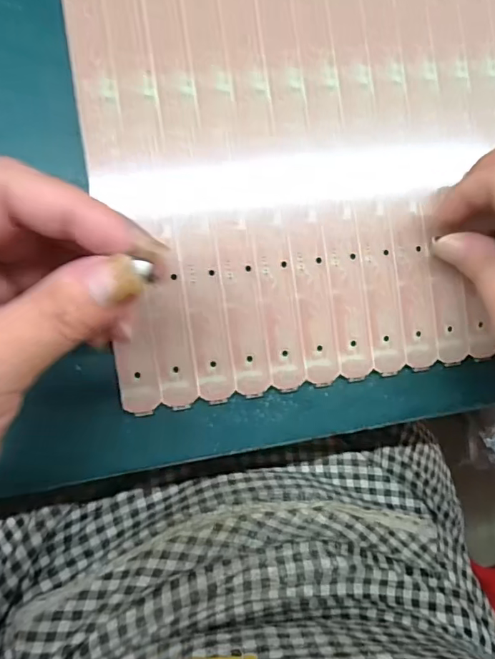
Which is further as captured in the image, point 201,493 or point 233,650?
point 201,493

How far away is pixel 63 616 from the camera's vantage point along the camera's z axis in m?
0.281

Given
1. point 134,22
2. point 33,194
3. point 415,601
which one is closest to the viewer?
point 33,194

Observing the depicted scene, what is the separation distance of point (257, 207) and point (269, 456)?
184 mm

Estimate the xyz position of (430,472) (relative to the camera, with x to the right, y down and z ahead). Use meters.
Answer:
(0.152, 0.118, 0.393)

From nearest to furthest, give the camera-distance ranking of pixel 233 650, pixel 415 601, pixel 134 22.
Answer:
pixel 233 650, pixel 134 22, pixel 415 601

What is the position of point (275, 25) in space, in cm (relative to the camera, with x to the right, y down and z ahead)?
(1.5, -14.5, 23.8)

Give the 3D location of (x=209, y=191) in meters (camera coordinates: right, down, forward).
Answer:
(-0.016, -0.064, 0.236)

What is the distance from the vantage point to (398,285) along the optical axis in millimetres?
242

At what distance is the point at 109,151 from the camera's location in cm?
23.4

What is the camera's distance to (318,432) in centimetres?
24.8

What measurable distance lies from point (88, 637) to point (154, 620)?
0.110 ft

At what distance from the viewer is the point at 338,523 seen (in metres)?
0.299

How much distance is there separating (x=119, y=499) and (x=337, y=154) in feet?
0.782

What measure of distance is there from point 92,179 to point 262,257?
8.2cm

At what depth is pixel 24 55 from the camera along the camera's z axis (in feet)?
0.792

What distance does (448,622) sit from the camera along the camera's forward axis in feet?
0.885

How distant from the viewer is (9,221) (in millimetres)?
146

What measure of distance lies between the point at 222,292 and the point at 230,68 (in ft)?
0.345

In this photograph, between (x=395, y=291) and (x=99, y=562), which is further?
(x=99, y=562)

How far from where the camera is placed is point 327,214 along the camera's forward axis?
0.239 metres

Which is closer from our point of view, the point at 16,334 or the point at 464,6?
the point at 16,334

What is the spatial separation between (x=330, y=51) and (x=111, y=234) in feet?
0.534
